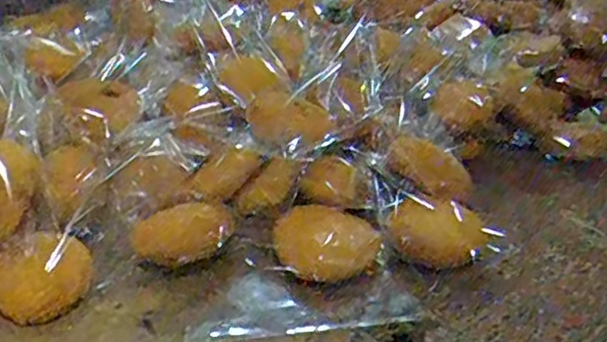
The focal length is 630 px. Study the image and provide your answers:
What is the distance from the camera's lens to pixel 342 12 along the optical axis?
116.7 centimetres

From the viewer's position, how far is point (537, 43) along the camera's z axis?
940 millimetres

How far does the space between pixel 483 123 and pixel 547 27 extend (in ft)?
1.121

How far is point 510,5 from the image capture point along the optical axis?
38.96 inches

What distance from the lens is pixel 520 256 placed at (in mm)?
560

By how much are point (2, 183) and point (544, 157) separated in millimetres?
564

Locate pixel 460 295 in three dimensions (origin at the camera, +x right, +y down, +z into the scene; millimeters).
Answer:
(132, 104, 523)

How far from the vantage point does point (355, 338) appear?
1.565ft

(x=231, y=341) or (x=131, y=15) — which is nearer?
(x=231, y=341)

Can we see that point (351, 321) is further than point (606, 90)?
No

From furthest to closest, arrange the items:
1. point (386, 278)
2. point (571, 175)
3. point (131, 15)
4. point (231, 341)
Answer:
point (131, 15)
point (571, 175)
point (386, 278)
point (231, 341)

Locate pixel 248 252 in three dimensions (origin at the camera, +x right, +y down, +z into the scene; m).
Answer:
(-0.047, 0.070, 0.536)

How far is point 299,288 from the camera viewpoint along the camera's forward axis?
51.5 centimetres

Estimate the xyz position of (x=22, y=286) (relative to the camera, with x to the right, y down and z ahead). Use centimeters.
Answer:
(-21.6, 8.9, 48.2)

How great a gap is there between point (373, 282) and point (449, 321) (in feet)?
0.231

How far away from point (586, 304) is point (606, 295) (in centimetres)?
2.6

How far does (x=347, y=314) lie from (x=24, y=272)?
25.4cm

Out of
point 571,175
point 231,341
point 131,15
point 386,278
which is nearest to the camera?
point 231,341

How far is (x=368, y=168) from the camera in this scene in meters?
0.598

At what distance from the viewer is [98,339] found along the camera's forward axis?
46.9cm

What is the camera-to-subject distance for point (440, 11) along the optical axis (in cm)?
106.9

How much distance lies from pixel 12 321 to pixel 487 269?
1.279 ft
